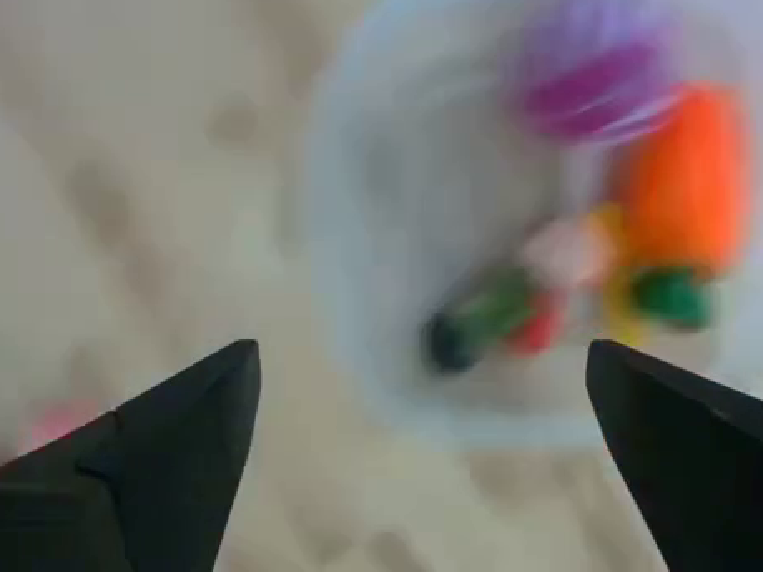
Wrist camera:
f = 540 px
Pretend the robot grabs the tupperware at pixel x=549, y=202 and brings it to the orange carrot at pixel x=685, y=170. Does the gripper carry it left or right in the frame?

Right.

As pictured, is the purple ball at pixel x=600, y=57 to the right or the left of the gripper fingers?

Right.

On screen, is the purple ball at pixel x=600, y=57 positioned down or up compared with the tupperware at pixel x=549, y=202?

Up.

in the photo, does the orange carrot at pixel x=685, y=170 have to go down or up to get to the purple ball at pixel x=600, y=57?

Up.

